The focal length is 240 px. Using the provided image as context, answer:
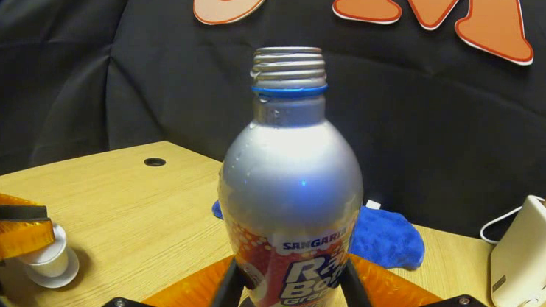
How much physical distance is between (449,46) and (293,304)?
393mm

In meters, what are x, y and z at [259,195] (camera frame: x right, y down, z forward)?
(-0.005, 0.015, 0.075)

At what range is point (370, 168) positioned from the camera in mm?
387

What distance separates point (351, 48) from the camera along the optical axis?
330 millimetres

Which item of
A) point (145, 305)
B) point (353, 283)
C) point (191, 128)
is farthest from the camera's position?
point (191, 128)

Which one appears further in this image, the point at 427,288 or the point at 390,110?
the point at 390,110

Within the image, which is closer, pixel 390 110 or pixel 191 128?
pixel 390 110

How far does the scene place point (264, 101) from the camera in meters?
0.08

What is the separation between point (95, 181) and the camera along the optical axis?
0.38 meters

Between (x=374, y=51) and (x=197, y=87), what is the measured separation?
0.41m

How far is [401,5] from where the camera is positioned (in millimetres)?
253

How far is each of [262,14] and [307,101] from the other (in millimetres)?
427

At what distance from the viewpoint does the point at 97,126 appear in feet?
2.29

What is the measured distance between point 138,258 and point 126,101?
66.1 centimetres

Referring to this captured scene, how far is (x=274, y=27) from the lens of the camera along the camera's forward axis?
386 millimetres

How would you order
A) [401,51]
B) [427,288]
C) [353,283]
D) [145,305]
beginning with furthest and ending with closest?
1. [401,51]
2. [427,288]
3. [353,283]
4. [145,305]

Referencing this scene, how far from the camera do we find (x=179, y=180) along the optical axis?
0.45 m

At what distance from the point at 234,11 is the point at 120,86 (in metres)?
0.52

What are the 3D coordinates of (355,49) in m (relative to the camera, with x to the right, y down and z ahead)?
(0.128, -0.189, 0.327)

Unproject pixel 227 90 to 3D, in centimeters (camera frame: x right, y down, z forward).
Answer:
(-10.1, -15.6, 49.4)

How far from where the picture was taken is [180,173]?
484 mm

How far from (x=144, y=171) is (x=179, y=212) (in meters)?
0.19
